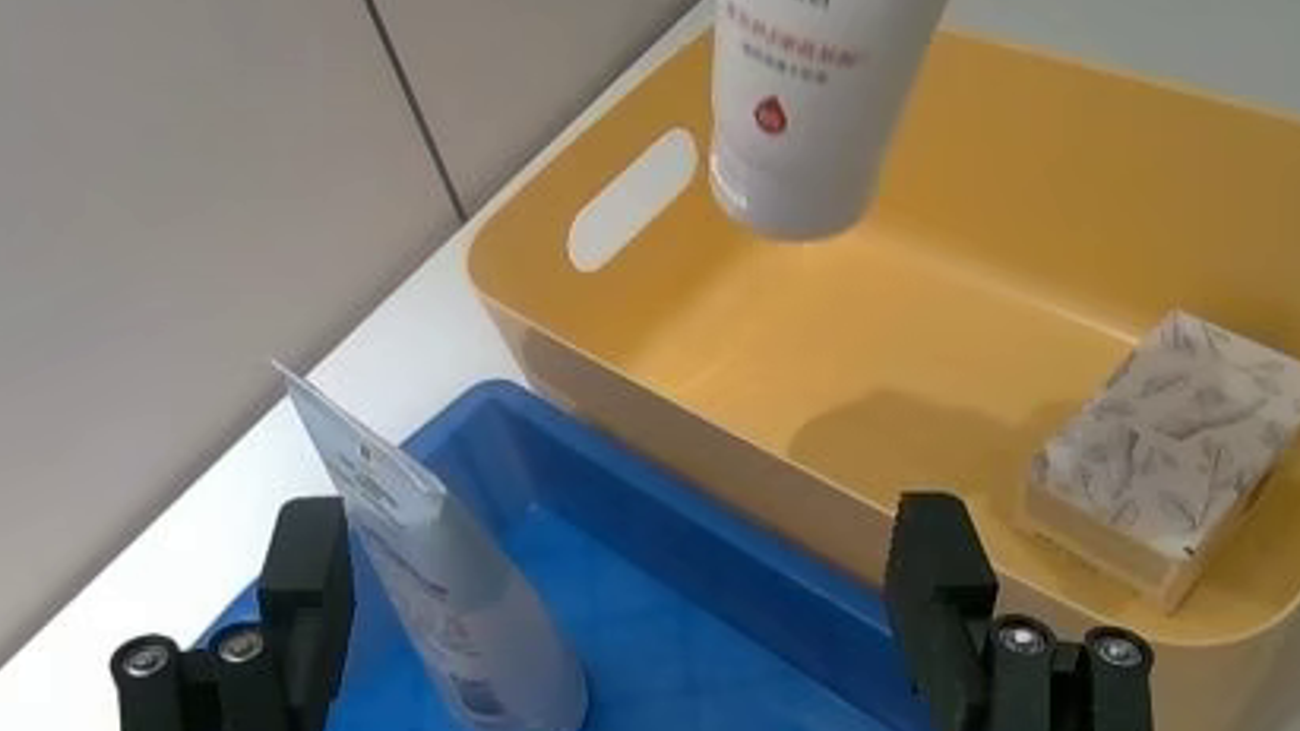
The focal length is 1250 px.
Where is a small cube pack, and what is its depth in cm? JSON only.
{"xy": [1178, 450], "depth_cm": 42.6}
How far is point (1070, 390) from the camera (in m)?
0.511
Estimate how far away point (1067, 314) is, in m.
0.534
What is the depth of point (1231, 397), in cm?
43.7
